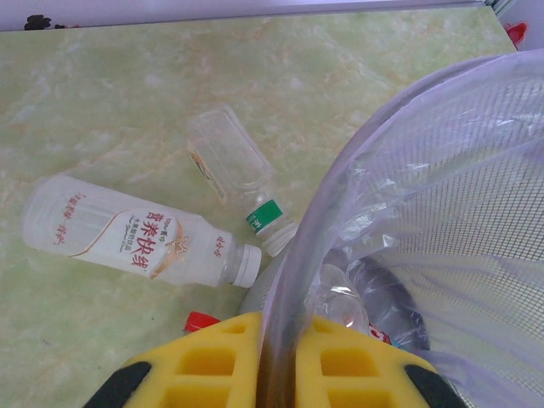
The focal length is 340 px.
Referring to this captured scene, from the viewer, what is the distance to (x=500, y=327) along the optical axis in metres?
0.243

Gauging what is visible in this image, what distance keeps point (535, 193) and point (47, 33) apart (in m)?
0.495

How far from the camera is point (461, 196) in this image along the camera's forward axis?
195mm

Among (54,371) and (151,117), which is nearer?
(54,371)

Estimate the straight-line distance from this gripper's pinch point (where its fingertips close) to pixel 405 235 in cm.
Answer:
16.8

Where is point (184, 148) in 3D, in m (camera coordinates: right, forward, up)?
(-0.101, 0.383, 0.064)

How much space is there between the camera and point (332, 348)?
70 mm

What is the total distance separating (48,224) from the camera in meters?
0.269

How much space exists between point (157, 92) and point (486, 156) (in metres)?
0.354

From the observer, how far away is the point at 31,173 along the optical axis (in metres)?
0.333

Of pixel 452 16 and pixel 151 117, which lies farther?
pixel 452 16

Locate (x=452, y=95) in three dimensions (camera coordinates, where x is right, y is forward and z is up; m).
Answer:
(0.061, 0.113, 0.037)

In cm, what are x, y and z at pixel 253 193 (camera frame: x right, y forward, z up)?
(-1.8, 33.7, 1.0)

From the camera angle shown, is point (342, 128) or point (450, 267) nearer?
point (450, 267)

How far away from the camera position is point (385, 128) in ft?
0.318

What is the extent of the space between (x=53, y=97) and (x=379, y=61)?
1.449 feet

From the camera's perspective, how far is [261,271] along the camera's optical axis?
1.162 ft

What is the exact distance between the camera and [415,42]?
0.545 meters

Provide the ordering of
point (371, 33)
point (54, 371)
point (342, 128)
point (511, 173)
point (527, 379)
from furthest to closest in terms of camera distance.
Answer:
1. point (371, 33)
2. point (342, 128)
3. point (54, 371)
4. point (527, 379)
5. point (511, 173)

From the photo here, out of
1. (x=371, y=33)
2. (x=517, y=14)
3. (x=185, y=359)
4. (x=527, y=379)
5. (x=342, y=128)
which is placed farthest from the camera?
(x=517, y=14)

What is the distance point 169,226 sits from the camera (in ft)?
0.934

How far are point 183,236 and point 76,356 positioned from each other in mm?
145

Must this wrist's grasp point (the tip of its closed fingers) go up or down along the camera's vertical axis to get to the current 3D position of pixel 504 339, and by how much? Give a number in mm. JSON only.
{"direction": "down", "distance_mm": 70}

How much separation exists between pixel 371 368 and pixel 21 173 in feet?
1.256

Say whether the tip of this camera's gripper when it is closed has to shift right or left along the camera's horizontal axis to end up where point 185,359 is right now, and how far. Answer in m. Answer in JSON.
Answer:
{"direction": "left", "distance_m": 0.019}

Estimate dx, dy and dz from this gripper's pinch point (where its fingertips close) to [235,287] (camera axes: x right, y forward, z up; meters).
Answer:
(-0.039, 0.251, -0.057)

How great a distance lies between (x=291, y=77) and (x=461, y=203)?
0.321 m
